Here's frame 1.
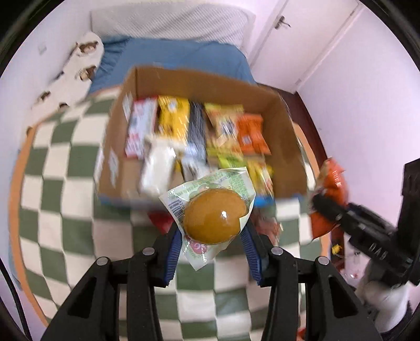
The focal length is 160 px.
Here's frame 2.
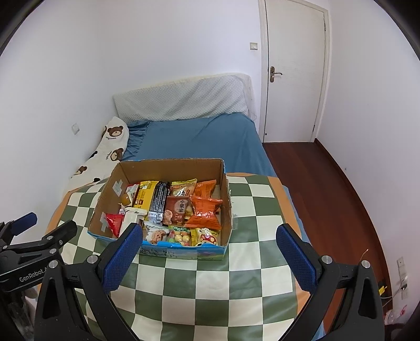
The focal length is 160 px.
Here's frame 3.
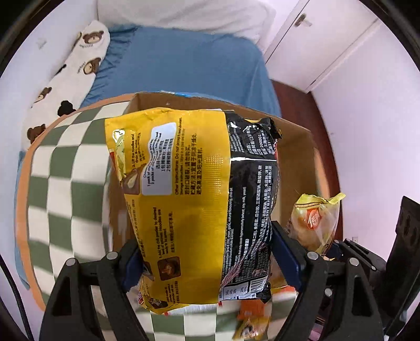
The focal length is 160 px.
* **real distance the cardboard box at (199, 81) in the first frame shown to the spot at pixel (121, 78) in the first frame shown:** 0.880 meters.
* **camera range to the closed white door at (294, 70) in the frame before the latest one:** 1.371 meters.
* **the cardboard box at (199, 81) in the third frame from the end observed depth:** 0.287 meters.
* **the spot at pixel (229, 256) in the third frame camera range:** 0.088 meters.
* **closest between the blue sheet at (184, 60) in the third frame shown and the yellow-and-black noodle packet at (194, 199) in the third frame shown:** The yellow-and-black noodle packet.
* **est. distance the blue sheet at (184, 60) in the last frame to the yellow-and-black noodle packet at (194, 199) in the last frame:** 1.094 meters.
